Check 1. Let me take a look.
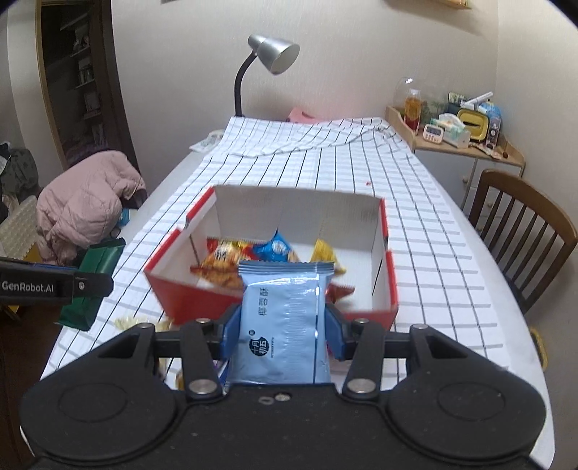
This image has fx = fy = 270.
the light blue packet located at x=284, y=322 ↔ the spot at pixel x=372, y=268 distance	31.8 cm.
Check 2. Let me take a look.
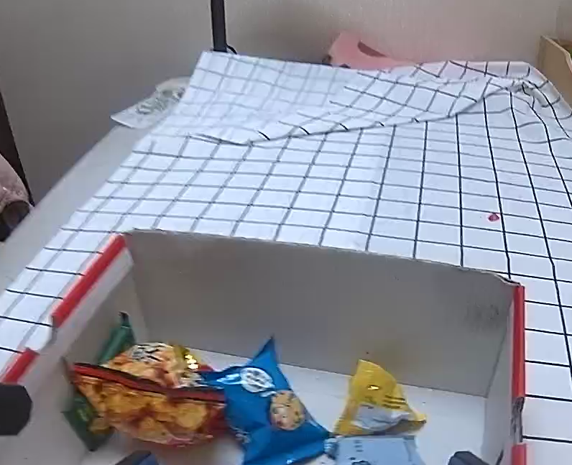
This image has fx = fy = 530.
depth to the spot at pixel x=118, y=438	35.3 cm.
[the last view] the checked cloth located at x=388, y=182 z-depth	64.9 cm.
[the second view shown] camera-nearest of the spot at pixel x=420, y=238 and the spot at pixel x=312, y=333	The spot at pixel x=312, y=333.
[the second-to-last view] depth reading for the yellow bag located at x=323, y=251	39.5 cm.
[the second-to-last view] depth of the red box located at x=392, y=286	25.9 cm.
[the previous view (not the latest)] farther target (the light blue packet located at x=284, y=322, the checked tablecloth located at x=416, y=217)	The checked tablecloth.
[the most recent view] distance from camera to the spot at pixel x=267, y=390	32.4 cm.
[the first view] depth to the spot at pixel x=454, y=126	80.7 cm.
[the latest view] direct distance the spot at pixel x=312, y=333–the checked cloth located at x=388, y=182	32.0 cm.
